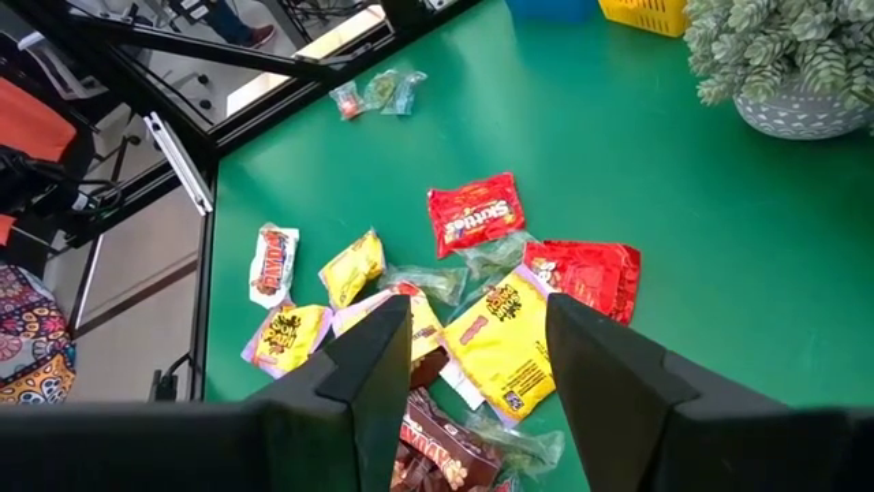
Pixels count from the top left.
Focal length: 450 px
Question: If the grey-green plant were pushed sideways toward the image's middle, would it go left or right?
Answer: Left.

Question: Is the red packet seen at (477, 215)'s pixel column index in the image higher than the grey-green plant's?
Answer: No.

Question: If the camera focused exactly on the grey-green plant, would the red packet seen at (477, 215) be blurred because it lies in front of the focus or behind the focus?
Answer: Behind the focus.

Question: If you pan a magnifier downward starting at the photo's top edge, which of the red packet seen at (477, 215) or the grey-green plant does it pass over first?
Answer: The grey-green plant.

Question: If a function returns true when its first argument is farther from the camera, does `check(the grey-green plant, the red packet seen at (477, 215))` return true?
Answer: No.

